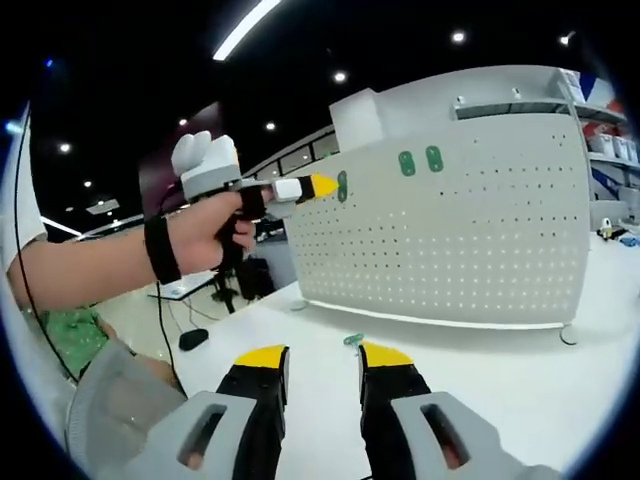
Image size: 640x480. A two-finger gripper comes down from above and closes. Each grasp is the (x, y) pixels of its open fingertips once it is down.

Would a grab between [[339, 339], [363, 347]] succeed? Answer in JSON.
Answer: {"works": true}

